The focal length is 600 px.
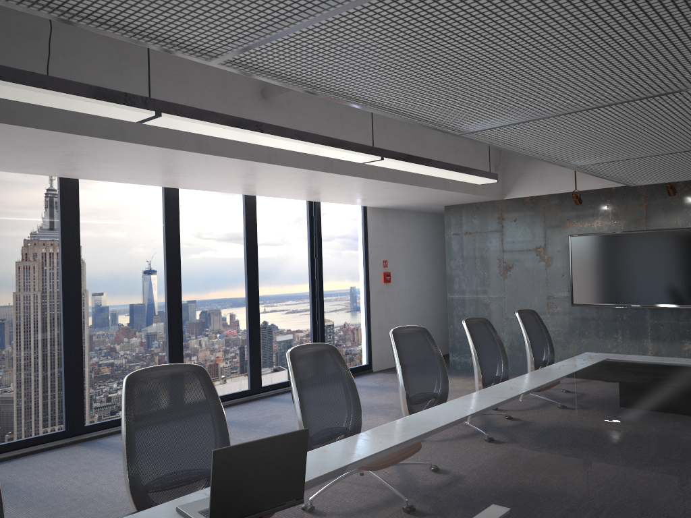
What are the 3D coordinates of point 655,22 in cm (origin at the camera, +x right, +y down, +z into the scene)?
(96, -73, 186)

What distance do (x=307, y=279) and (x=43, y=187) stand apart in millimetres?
3675

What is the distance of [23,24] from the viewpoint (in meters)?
3.75

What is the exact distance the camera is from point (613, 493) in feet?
7.04

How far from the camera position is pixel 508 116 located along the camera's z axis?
9.72ft

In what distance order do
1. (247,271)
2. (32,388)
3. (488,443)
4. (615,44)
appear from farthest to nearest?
(247,271) > (32,388) > (488,443) > (615,44)

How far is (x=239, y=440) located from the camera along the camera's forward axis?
224 inches

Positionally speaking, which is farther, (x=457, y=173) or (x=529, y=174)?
(x=529, y=174)

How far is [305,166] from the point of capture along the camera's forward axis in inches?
221

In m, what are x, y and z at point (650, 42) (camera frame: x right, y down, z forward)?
(1.03, -0.73, 2.03)

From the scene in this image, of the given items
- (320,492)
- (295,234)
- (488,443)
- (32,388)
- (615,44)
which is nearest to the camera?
(615,44)

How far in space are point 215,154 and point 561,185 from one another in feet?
17.0

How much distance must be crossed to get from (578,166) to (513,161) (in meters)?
4.12

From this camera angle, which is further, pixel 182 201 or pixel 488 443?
pixel 182 201

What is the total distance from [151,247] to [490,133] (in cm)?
438

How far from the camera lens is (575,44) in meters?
2.02

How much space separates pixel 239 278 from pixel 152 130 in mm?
3268

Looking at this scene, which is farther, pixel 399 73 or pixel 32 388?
pixel 32 388

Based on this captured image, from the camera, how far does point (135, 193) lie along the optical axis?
643cm

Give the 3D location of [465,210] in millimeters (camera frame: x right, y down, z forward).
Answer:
(1826, -746, 9125)

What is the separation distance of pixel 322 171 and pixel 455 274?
4.09m

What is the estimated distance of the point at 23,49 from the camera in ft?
12.3

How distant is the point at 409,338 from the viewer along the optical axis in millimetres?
4190
